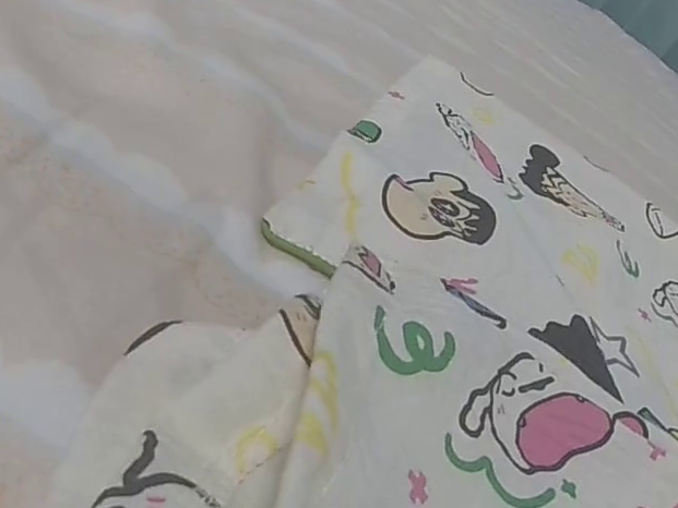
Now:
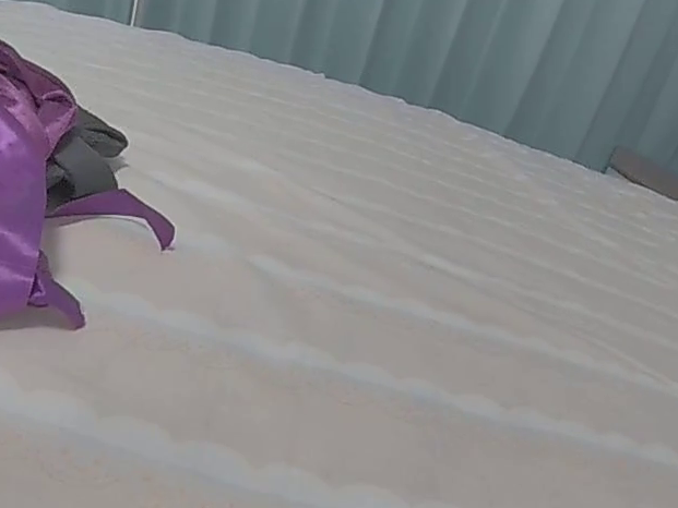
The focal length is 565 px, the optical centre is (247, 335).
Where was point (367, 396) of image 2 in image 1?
[498, 75]
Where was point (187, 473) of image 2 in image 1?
[396, 48]
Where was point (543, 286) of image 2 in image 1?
[636, 113]
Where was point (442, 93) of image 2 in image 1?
[611, 5]
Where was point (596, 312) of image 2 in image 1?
[672, 144]
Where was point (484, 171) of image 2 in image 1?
[622, 54]
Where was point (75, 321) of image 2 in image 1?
out of view
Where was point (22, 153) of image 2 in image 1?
out of view
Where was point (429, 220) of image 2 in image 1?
[564, 47]
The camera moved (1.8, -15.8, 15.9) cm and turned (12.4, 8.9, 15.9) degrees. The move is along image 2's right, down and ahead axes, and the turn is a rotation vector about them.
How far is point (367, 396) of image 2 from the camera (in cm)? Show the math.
In image 1: (498, 75)
Lens distortion: too large to triangulate
Depth: about 24.4 cm
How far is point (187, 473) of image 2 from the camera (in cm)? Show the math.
In image 1: (396, 48)
Lens distortion: too large to triangulate
Depth: about 18.7 cm
